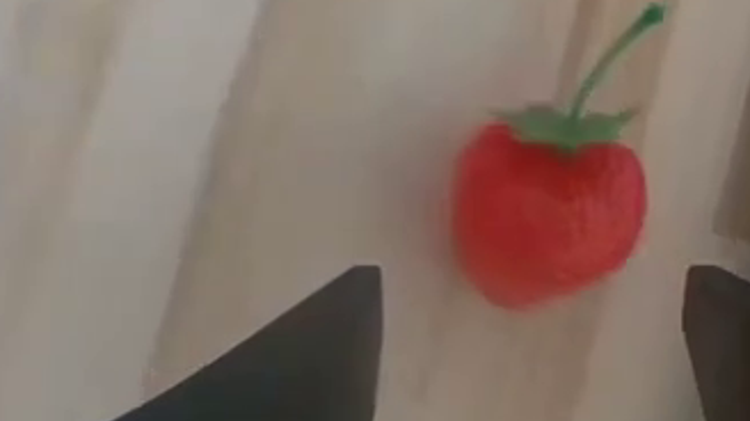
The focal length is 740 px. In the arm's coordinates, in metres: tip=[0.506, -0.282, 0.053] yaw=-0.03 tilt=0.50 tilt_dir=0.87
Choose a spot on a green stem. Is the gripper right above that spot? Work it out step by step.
Green stem: at (584, 92)
Where the gripper would land: (463, 260)
Error right in the picture ~ 0.028 m
Error up in the picture ~ 0.034 m
Picture right, in the arm's axes = (cos(yaw), sin(yaw)) = (cos(-0.03), sin(-0.03)) = (1.000, -0.030)
Picture up, in the arm's axes = (-sin(yaw), cos(yaw)) = (0.030, 1.000)
Move = error right * picture right + error up * picture up = 0.028 * (1.000, -0.030) + 0.034 * (0.030, 1.000) = (0.029, 0.033) m
Goal = tip + move = (0.506, -0.282) + (0.029, 0.033) = (0.535, -0.249) m
Distance to move = sqrt(0.029**2 + 0.033**2) = 0.044 m
Lined up (within 0.02 m)? 0.044 >= 0.02, so no
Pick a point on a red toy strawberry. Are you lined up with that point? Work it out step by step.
Red toy strawberry: at (549, 177)
Where the gripper would land: (463, 260)
Error right in the picture ~ 0.012 m
Error up in the picture ~ 0.016 m
Picture right, in the arm's axes = (cos(yaw), sin(yaw)) = (cos(-0.03), sin(-0.03)) = (1.000, -0.030)
Picture up, in the arm's axes = (-sin(yaw), cos(yaw)) = (0.030, 1.000)
Move = error right * picture right + error up * picture up = 0.012 * (1.000, -0.030) + 0.016 * (0.030, 1.000) = (0.012, 0.016) m
Goal = tip + move = (0.506, -0.282) + (0.012, 0.016) = (0.518, -0.266) m
Distance to move = sqrt(0.012**2 + 0.016**2) = 0.02000 m
Lined up (within 0.02 m)? 0.02000 >= 0.02, so no
